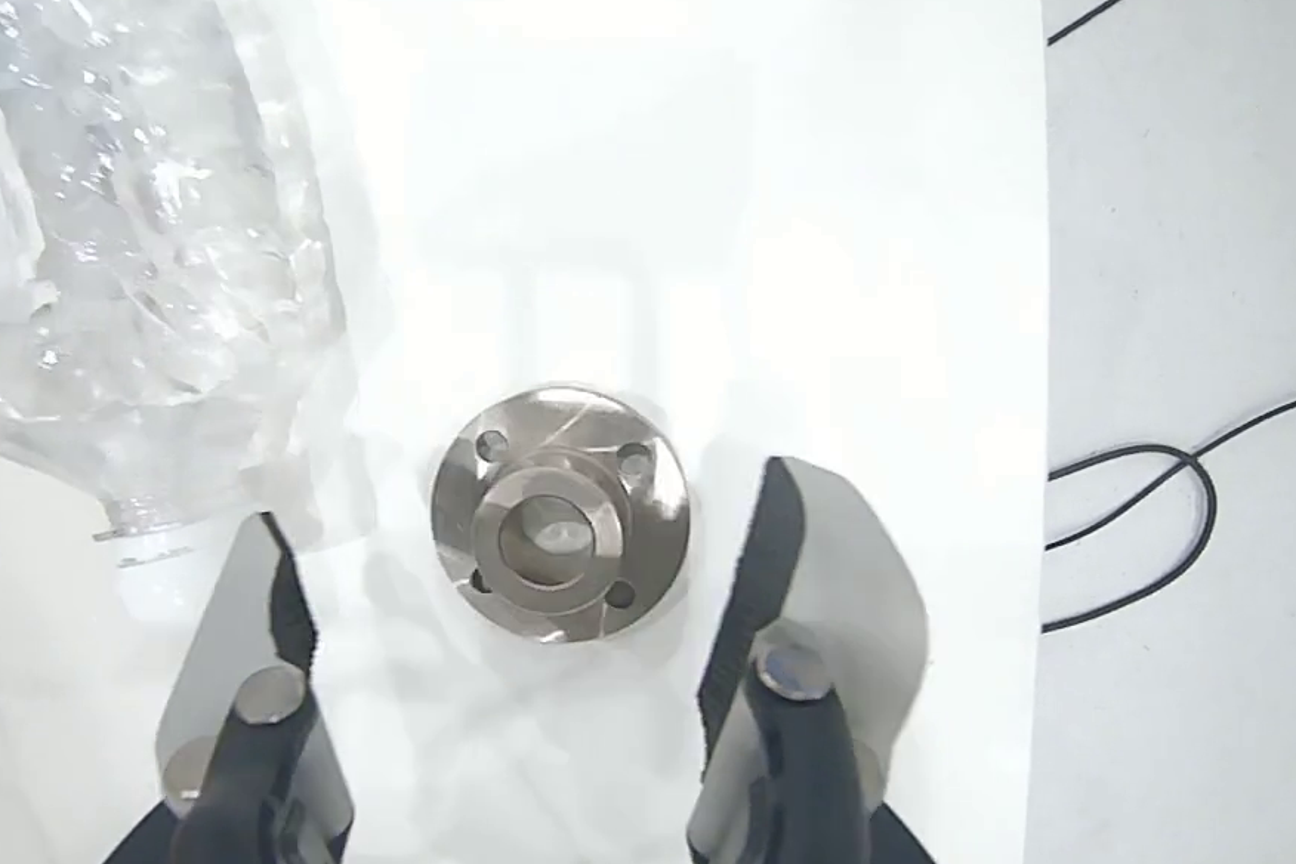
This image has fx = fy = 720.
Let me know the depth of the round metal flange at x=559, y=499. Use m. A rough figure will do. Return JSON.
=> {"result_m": 0.15}
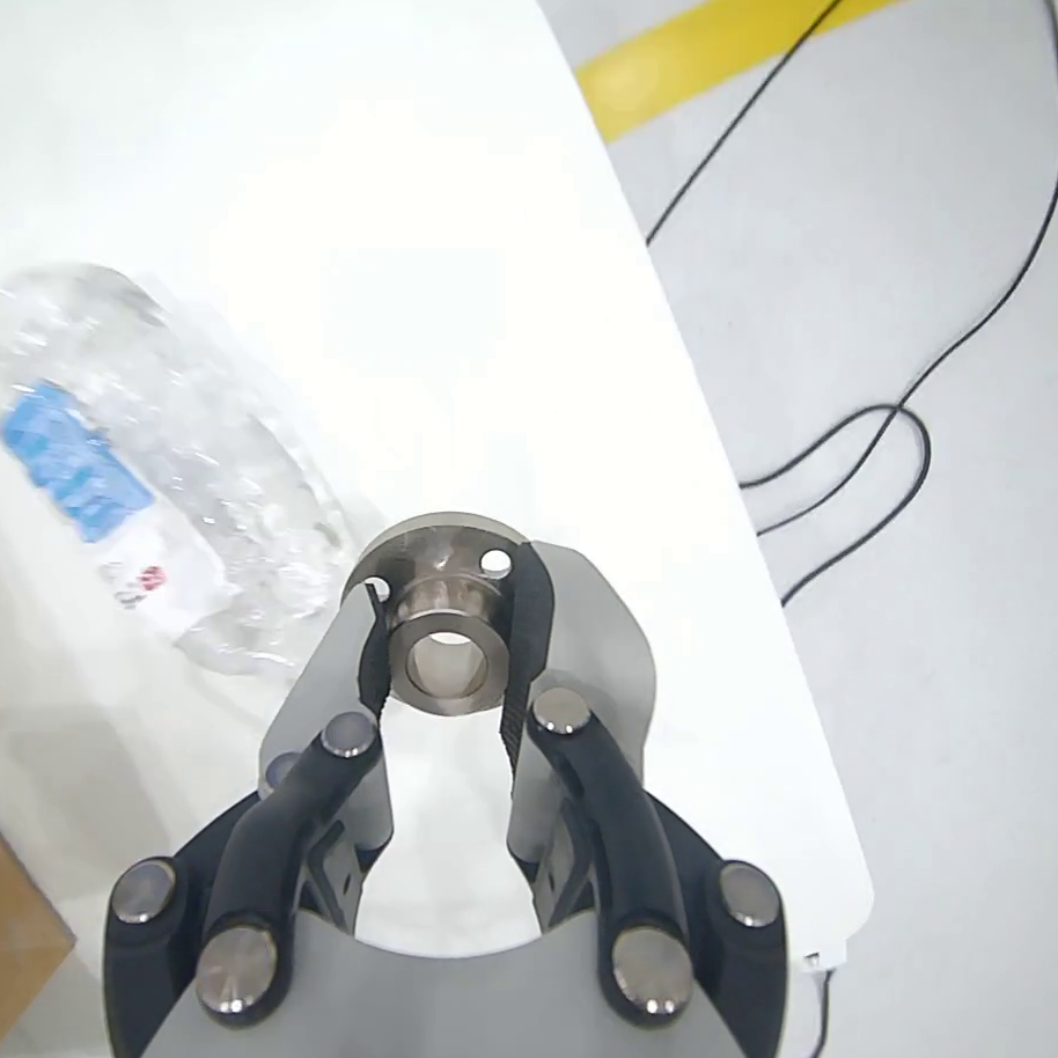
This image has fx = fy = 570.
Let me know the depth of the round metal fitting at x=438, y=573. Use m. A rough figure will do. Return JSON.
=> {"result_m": 0.13}
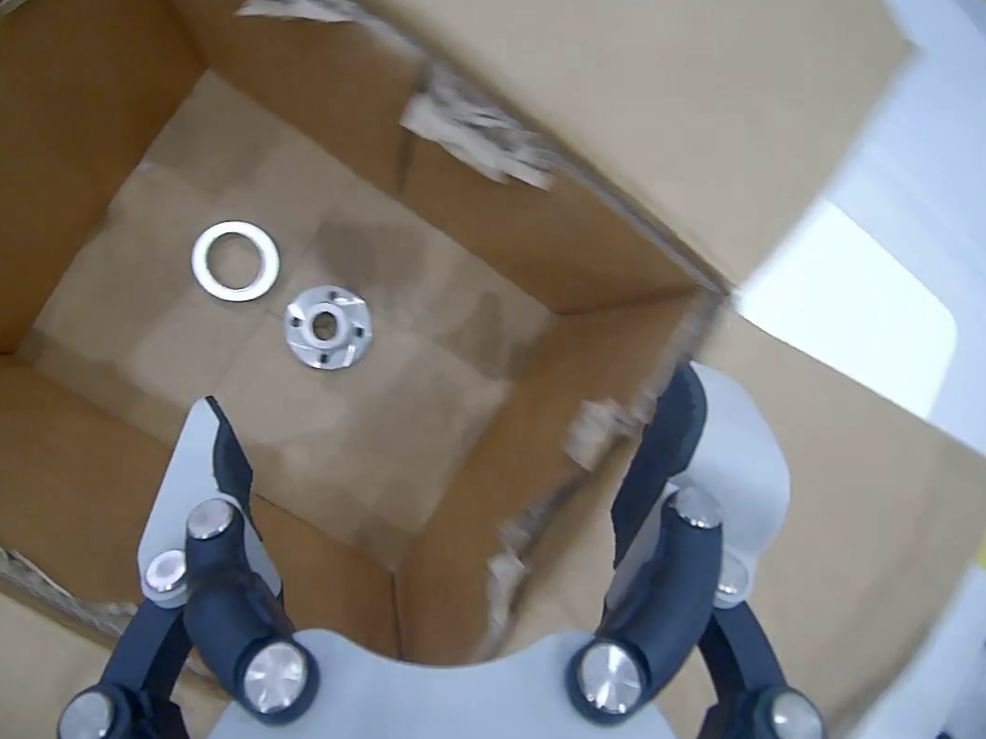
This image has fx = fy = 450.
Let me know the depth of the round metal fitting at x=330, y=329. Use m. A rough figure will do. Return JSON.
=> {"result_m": 0.31}
